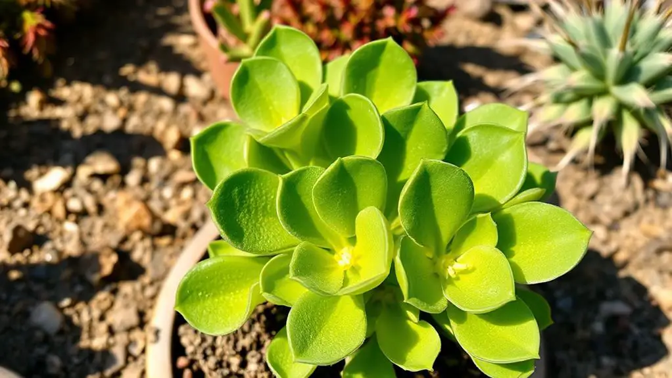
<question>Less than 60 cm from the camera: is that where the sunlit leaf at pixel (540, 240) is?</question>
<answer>yes</answer>
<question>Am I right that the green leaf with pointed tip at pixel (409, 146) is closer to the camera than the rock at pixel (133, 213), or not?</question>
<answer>yes</answer>
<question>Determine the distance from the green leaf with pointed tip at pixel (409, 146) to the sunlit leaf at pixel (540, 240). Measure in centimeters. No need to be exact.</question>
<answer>6 cm</answer>
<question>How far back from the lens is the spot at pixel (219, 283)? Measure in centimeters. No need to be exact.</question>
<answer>34 cm</answer>
